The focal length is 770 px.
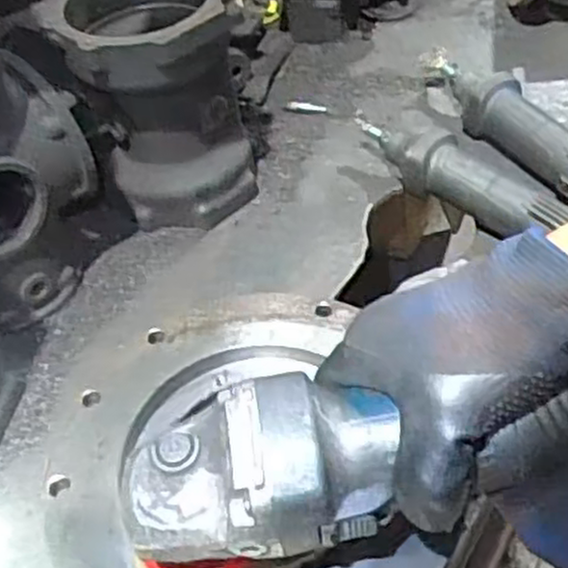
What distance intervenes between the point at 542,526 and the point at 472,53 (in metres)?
0.811

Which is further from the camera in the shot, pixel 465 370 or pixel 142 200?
pixel 142 200

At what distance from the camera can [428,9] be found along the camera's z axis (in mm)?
1057

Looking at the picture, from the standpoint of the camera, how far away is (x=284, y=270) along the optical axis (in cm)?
78.8

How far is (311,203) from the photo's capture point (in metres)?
0.843

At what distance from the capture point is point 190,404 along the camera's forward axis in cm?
48.6

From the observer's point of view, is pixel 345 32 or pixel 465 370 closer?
pixel 465 370

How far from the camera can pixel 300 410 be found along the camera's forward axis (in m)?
0.320

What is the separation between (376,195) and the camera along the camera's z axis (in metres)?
0.843

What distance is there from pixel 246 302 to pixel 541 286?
24.5 cm

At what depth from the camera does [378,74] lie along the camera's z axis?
970 millimetres

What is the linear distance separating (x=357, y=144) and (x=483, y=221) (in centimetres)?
19.9

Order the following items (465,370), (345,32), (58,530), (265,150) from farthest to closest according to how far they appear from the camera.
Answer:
(345,32) → (265,150) → (58,530) → (465,370)

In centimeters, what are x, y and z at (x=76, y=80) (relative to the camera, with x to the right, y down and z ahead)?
(-19.5, -19.2, 72.8)

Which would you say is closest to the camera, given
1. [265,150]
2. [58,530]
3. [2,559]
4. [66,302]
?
[58,530]

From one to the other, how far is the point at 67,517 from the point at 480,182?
20.35 inches

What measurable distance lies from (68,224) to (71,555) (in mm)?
477

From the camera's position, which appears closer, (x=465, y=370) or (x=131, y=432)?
(x=465, y=370)

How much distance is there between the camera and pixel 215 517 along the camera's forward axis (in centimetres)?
32.1

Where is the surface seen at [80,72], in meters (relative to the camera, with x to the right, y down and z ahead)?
(-0.188, -0.195, 0.712)

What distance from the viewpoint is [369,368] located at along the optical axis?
0.327 meters

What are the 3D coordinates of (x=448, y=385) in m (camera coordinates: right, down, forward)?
(0.063, 0.039, 0.293)

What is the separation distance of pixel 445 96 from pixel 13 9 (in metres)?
0.499
